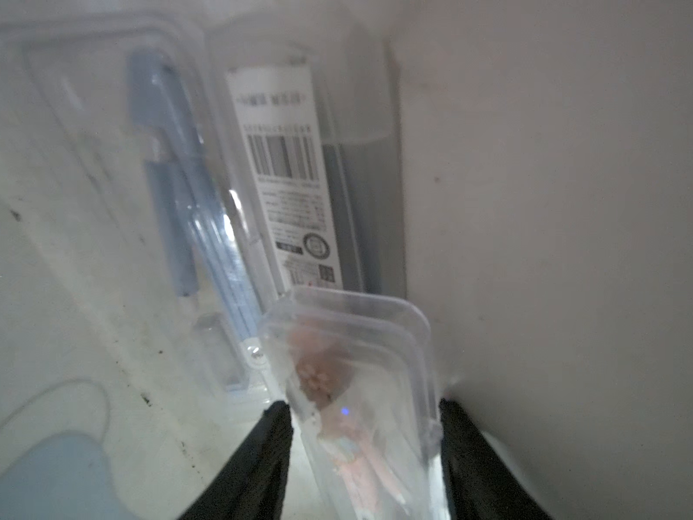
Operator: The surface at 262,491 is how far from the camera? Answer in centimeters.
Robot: Its depth is about 7.6 centimeters.
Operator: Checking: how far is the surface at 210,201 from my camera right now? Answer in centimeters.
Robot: I'd say 9.5 centimeters.
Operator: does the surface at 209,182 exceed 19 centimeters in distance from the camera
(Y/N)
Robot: N
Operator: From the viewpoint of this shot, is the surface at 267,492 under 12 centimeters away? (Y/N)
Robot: Y
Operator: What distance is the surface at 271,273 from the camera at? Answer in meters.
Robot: Somewhere near 0.095 meters.
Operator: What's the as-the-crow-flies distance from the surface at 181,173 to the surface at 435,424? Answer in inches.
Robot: 4.2 inches or so.
